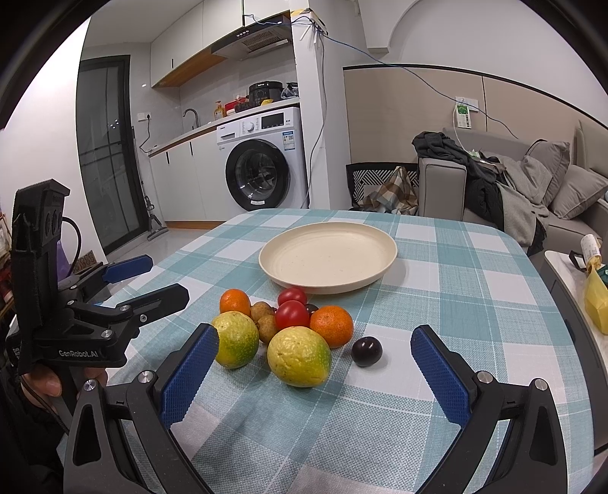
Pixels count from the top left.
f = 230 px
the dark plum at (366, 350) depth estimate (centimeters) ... 17.8
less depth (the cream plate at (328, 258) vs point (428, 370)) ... point (428, 370)
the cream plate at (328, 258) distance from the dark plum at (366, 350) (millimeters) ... 190
